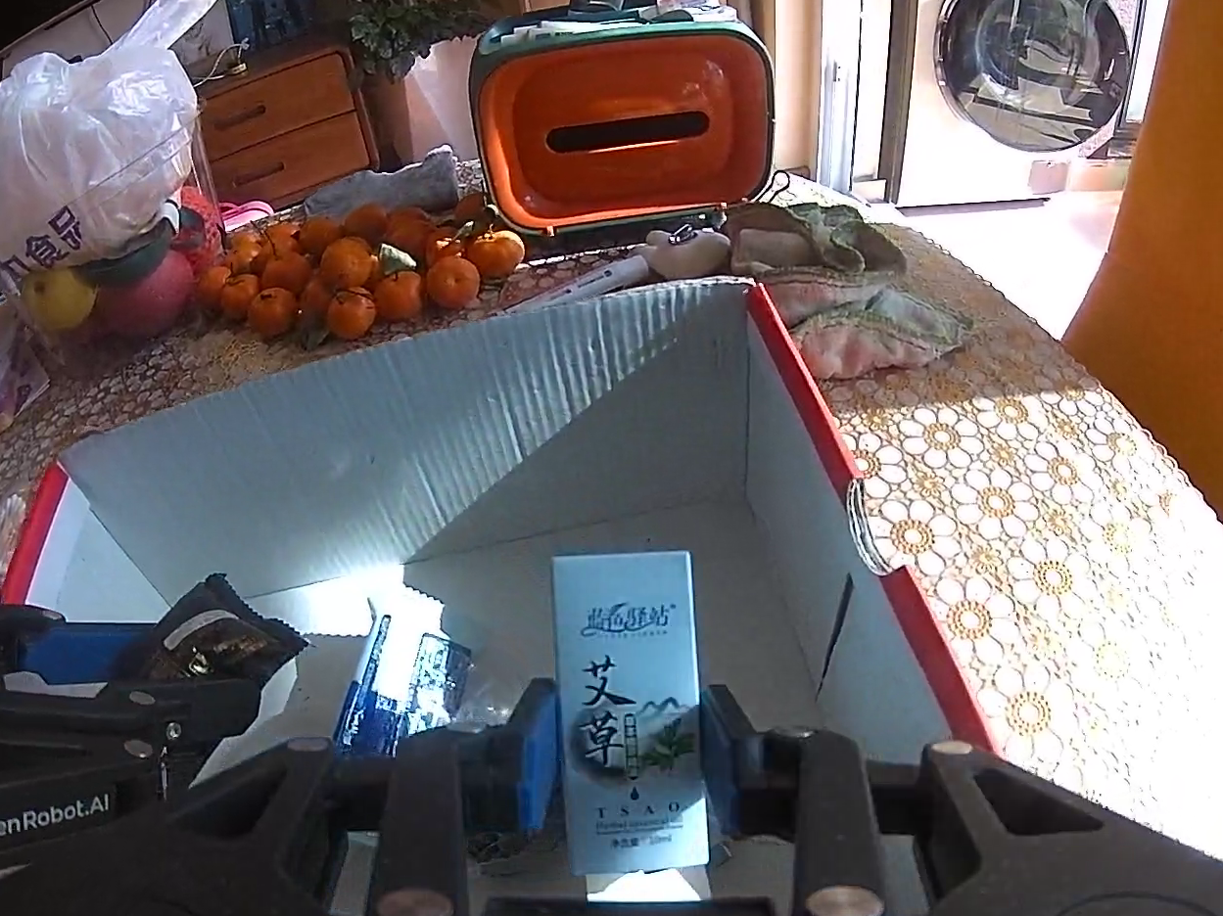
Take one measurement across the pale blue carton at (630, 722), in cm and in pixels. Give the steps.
Real span ≈ 6.3 cm
Endpoints: (619, 552), (640, 872)
Apparent span = √((640 − 619)² + (872 − 552)²) = 321 px
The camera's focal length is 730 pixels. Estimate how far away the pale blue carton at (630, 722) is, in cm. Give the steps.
Depth = focal length × real span / apparent span = 730 × 6.3 / 321 = 14.3 cm
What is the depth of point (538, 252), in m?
0.460
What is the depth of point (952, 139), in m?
1.371
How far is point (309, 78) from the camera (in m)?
1.220
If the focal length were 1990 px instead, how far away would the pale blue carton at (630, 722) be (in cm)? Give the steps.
Depth = focal length × real span / apparent span = 1990 × 6.3 / 321 = 39.1 cm
